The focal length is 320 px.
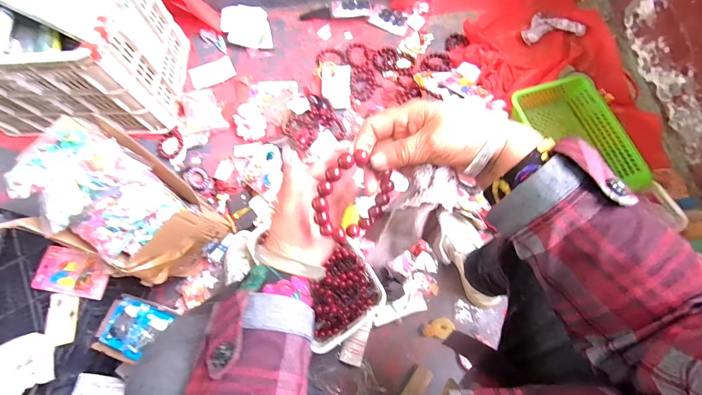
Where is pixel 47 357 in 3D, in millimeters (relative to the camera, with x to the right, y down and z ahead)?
(-525, 277, 548)

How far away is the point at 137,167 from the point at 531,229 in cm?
60.7

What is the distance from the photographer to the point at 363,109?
3.032 ft

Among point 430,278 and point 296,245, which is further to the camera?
point 430,278

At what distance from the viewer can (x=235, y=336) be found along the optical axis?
0.260m

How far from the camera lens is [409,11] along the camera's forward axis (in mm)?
1059

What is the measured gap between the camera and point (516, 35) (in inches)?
39.09

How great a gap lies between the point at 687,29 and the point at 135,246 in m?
1.383

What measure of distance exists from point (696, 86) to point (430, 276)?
33.22 inches

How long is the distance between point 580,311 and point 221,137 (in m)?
0.870

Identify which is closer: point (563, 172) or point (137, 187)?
point (563, 172)

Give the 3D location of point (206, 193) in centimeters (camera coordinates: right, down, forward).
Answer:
(-38.0, -1.1, 83.4)

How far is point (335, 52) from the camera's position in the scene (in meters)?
0.987

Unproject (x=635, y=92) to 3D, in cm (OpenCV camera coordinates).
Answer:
(83.7, -31.0, 93.3)

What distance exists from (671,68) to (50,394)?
1614 mm

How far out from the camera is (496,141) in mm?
264

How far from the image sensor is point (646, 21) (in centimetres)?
91.9

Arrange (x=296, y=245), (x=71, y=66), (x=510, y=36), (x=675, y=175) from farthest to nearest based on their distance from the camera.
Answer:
(x=510, y=36) > (x=675, y=175) > (x=71, y=66) > (x=296, y=245)

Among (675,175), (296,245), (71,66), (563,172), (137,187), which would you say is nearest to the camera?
(563,172)

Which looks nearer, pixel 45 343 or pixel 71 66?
pixel 45 343

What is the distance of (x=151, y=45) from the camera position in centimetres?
81.5

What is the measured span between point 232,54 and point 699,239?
4.526 ft

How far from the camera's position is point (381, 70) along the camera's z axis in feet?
3.141
